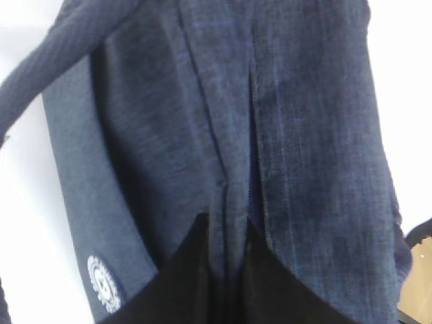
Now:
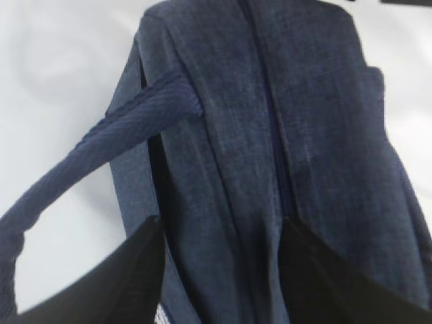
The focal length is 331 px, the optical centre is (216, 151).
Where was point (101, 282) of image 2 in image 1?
on the gripper
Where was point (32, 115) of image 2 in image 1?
out of view
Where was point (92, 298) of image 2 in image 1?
on the gripper
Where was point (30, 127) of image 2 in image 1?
out of view
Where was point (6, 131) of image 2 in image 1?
out of view
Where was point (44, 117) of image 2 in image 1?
out of view
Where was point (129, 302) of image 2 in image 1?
on the gripper
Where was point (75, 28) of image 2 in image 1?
out of view
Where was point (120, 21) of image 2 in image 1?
out of view
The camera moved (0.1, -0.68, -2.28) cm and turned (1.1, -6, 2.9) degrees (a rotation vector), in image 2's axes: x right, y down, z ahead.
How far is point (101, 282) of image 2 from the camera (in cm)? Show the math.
Match in image 1: it moves with the camera, so can't triangulate
Depth by eye ≈ 7.7 cm
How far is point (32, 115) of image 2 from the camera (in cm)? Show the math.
Match in image 1: out of view, so can't triangulate
Depth by eye ≈ 27.7 cm
